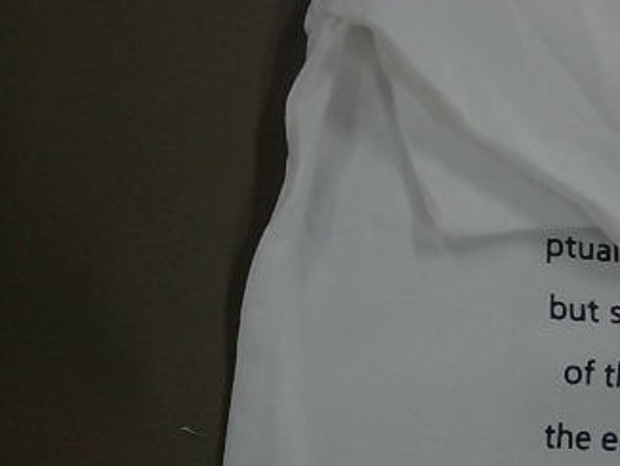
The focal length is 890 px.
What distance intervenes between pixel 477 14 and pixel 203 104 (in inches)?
4.13

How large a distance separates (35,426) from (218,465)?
57mm

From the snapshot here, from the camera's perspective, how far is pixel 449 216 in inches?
12.12

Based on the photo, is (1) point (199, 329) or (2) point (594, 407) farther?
(2) point (594, 407)

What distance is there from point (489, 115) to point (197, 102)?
10.3cm

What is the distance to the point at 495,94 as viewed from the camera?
12.61 inches

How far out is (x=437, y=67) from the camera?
1.039 feet

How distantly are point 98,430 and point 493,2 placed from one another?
7.95 inches

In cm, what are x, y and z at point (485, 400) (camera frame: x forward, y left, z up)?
(29.7, -5.9, -5.7)

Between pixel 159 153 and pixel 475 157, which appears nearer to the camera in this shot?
pixel 159 153

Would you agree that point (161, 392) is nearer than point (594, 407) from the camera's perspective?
Yes

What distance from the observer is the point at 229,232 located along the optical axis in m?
0.291

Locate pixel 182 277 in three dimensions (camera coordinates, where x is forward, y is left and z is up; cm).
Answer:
(28.5, 4.1, -1.5)

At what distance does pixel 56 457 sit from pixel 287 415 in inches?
2.85

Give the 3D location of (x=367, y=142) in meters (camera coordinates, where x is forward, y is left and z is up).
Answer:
(0.305, -0.019, 0.031)

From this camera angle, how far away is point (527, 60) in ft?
1.069

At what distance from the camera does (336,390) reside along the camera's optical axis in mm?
287

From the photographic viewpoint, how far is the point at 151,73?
29.5cm

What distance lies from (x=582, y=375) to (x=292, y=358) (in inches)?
4.05

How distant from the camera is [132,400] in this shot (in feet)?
0.902

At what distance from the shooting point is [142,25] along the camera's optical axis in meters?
0.296
